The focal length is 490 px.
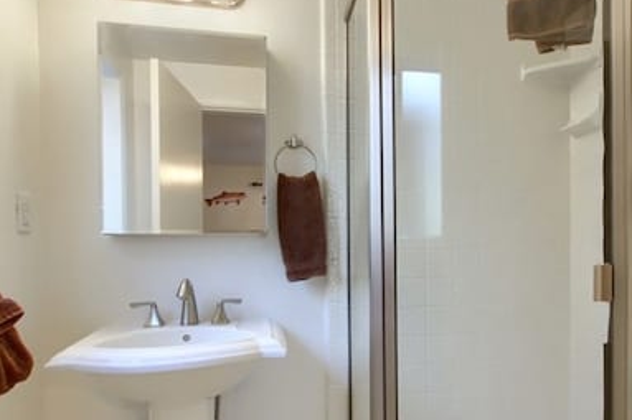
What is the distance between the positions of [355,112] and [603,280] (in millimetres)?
1055

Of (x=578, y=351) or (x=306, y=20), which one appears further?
(x=306, y=20)

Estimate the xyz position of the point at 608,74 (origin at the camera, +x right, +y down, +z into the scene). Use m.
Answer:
(0.55, -0.26, 0.90)

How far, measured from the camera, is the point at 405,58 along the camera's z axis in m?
1.58

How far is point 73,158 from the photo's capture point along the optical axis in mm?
1744

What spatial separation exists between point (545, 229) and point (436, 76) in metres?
0.67

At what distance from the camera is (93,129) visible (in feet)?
5.77

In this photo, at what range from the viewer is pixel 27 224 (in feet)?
5.29

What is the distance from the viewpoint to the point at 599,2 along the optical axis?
92cm

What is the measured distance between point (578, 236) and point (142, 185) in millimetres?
1435

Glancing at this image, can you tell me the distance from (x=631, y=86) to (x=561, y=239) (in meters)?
0.89

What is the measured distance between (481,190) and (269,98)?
826 millimetres

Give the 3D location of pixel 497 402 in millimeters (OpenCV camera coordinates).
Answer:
(691, 734, 1735)

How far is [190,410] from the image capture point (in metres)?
1.41

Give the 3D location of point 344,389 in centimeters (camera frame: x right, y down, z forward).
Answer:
(11, 66, 176)

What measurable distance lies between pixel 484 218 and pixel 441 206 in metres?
0.18

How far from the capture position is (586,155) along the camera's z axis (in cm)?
146

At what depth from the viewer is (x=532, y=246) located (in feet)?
5.67

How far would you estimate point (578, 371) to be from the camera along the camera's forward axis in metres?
1.59
